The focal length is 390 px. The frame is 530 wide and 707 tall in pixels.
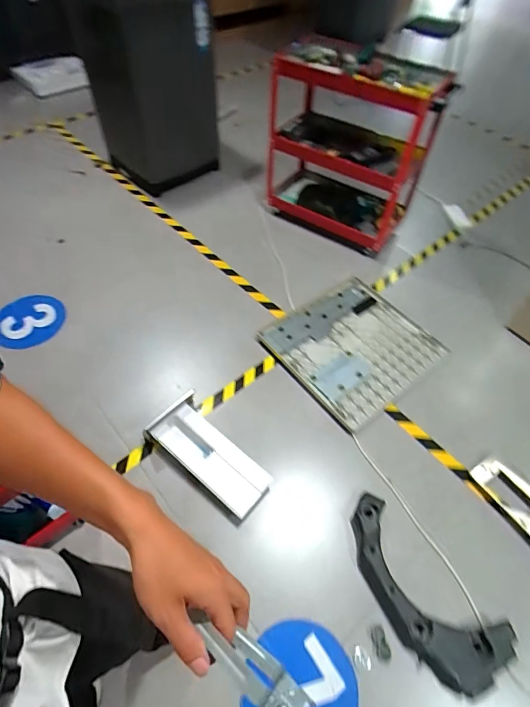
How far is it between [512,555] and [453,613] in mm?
283

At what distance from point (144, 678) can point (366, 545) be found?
664 millimetres

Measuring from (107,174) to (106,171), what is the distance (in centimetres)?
3.6

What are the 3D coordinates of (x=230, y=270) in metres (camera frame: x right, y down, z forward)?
(-0.163, -0.388, 1.831)

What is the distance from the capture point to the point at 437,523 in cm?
127.0

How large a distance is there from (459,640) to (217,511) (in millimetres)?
722

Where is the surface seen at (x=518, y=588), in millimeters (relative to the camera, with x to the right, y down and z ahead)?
(728, 674, 1121)

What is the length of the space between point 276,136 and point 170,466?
1365 millimetres

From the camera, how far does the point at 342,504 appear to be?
120.8cm

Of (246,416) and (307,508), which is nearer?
(307,508)

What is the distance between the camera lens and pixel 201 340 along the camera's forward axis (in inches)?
68.86

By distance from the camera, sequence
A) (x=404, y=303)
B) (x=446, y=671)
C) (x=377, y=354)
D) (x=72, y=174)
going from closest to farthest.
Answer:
1. (x=446, y=671)
2. (x=377, y=354)
3. (x=404, y=303)
4. (x=72, y=174)

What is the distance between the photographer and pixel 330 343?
5.162 ft

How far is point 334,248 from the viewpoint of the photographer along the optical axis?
79.10 inches

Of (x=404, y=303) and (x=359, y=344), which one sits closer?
(x=359, y=344)

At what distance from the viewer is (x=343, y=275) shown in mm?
2088

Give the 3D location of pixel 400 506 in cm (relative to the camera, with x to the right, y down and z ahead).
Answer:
(41.9, 47.4, 121.0)

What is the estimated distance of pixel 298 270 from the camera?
210.4 cm

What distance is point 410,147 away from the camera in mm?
1442

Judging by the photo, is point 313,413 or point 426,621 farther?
point 313,413

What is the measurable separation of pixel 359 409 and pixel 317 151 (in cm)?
110.9

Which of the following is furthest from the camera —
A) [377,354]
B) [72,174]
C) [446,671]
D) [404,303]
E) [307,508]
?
[72,174]

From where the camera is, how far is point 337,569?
3.655ft
